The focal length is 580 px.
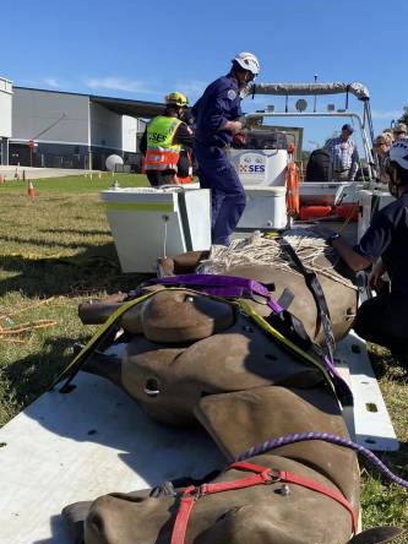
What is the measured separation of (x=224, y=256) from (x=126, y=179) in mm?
28331

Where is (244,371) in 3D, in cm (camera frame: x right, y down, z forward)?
(17, 41, 239)

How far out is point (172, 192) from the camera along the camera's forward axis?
16.2 feet

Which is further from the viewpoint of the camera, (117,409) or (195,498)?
(117,409)

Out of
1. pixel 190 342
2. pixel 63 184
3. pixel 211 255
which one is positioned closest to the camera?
pixel 190 342

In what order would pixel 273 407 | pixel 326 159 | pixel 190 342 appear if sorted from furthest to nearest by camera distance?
pixel 326 159 > pixel 190 342 > pixel 273 407

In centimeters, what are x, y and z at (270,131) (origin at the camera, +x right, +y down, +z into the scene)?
(93, -198, 802)

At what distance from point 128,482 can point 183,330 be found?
25.9 inches

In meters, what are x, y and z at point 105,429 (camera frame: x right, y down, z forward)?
(-0.46, 0.74, 2.78)

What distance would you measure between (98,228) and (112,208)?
5.36 m

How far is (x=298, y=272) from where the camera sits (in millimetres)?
3215

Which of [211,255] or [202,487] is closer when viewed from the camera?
[202,487]

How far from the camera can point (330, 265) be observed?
3.44 metres

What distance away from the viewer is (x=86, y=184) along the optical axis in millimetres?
26544

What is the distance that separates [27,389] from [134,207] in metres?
2.21

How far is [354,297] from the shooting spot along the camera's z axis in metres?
3.42

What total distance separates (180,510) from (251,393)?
0.63m

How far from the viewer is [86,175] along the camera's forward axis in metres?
38.8

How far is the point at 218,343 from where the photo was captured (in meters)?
2.52

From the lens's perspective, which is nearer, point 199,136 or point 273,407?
point 273,407

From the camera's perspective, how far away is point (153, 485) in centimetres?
233

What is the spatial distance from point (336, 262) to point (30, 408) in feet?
6.25

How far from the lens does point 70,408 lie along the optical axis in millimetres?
2980
